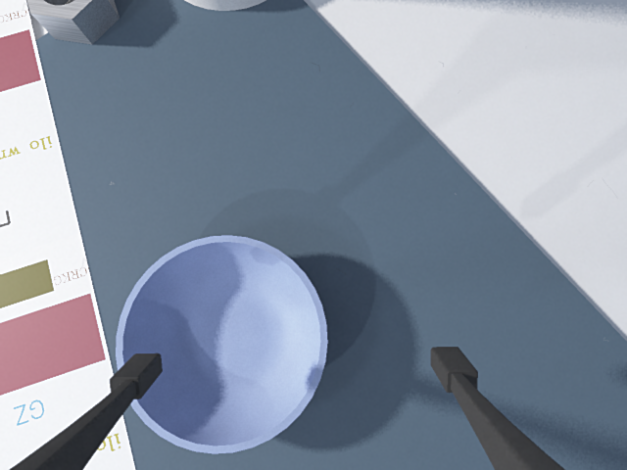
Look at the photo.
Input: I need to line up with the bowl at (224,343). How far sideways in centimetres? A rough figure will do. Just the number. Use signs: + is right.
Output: -4
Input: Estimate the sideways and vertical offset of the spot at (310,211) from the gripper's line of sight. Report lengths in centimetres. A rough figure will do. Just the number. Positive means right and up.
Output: (0, 5)
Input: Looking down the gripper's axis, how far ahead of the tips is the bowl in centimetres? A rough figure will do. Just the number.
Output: 5
